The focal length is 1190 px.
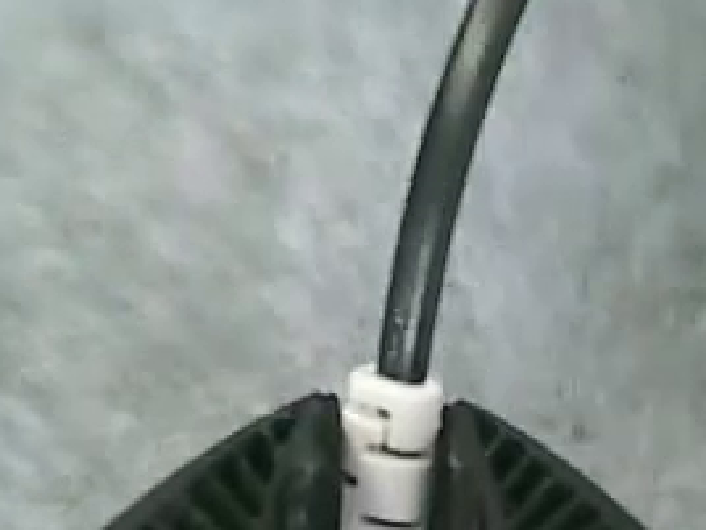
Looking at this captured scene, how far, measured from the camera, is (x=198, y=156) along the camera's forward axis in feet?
0.65

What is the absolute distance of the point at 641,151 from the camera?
198 millimetres

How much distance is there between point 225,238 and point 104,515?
5.3 cm

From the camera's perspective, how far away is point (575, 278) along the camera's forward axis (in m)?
0.20

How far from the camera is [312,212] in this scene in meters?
0.20

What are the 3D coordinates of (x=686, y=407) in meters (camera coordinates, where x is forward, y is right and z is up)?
(0.208, 0.059, -0.025)

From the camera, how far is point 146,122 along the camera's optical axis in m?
0.20

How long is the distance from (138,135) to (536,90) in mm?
66

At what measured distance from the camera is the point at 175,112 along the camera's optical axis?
19.6cm

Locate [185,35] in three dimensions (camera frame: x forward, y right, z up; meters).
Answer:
(0.193, -0.027, 0.037)

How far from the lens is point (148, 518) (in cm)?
10.7

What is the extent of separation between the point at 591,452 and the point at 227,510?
4.40 inches

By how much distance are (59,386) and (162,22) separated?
2.49 inches

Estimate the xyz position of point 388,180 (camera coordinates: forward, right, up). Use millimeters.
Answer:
(199, 6, 14)

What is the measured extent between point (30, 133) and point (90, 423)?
50 mm

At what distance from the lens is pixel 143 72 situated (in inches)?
7.66

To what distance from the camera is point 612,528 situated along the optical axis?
10.7 cm

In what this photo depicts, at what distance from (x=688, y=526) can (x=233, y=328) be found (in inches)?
3.48
